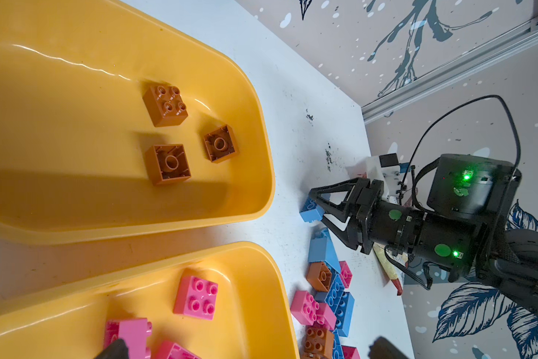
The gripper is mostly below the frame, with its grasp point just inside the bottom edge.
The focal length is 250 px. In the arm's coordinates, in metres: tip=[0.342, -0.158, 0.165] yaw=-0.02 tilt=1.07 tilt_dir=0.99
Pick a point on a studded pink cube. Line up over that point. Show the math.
Studded pink cube: at (133, 330)
Where the gripper would land: (131, 331)
Error right in the image ≈ 0.001 m
Error up in the image ≈ 0.001 m
Image right, in the arm's axes = (cos(yaw), sin(yaw)) = (cos(-0.02), sin(-0.02)) = (1.000, -0.020)
Image up, in the arm's axes = (-sin(yaw), cos(yaw)) = (0.020, 1.000)
Move = error right × image right + error up × image up = 0.001 × (1.000, -0.020) + 0.001 × (0.020, 1.000) = (0.001, 0.001) m
Target = tip + move = (0.342, -0.158) + (0.001, 0.001) = (0.343, -0.157) m
Distance to move = √(0.001² + 0.001²) = 0.001 m
Lined up before the move (within 0.02 m)? 0.001 < 0.02, so yes
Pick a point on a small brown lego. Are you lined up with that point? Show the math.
Small brown lego: at (165, 104)
Where the gripper would land: (131, 331)
Error right in the image ≈ 0.002 m
Error up in the image ≈ 0.187 m
Image right, in the arm's axes = (cos(yaw), sin(yaw)) = (cos(-0.02), sin(-0.02)) = (1.000, -0.020)
Image up, in the arm's axes = (-sin(yaw), cos(yaw)) = (0.020, 1.000)
Move = error right × image right + error up × image up = 0.002 × (1.000, -0.020) + 0.187 × (0.020, 1.000) = (0.006, 0.187) m
Target = tip + move = (0.342, -0.158) + (0.006, 0.187) = (0.348, 0.029) m
Distance to move = √(0.006² + 0.187²) = 0.187 m
Lined up (within 0.02 m)? 0.187 ≥ 0.02, so no
